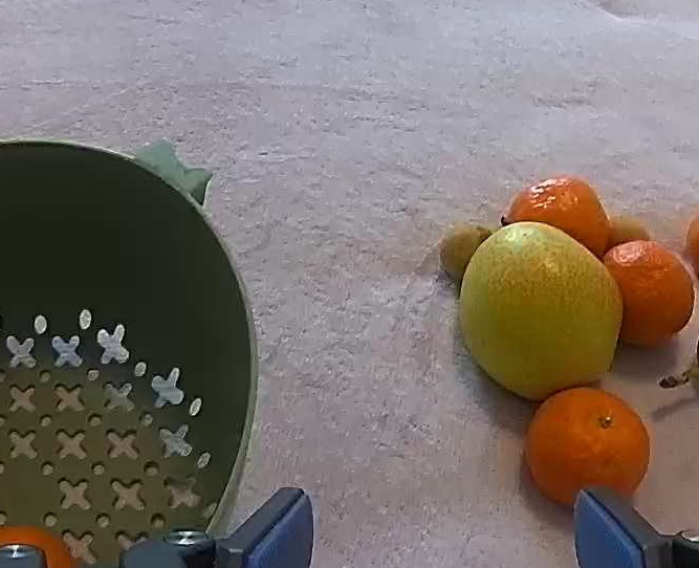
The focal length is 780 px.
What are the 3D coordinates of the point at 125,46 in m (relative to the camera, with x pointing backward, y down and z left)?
(-0.446, -0.143, 0.138)

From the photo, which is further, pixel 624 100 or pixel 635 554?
pixel 624 100

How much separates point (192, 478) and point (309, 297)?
97 mm

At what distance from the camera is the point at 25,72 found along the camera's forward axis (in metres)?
0.425

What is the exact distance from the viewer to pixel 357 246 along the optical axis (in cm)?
35.0

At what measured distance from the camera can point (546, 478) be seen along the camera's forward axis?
0.267m

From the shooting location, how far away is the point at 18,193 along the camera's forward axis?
27.0cm

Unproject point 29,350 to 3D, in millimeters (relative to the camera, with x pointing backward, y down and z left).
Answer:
(-300, 26, 131)

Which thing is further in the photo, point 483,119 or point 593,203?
point 483,119

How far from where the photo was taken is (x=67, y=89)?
1.362 ft

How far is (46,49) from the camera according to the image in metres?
0.443

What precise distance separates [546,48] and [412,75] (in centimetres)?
10.0

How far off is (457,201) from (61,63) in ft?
0.822

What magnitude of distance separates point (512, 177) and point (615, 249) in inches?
3.46

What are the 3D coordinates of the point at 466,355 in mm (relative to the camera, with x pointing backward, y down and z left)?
(-316, 29, -48)

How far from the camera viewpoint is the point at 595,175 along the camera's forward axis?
0.394 meters

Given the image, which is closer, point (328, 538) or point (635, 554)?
point (635, 554)

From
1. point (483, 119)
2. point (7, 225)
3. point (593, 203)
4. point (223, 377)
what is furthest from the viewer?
point (483, 119)

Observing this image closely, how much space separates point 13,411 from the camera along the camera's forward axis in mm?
283

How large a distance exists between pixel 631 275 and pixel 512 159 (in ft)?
0.380

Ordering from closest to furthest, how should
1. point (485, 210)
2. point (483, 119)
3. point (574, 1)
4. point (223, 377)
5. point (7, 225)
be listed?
point (223, 377) < point (7, 225) < point (485, 210) < point (483, 119) < point (574, 1)

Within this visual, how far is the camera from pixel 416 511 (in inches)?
10.61

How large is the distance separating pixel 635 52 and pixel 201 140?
29.4cm
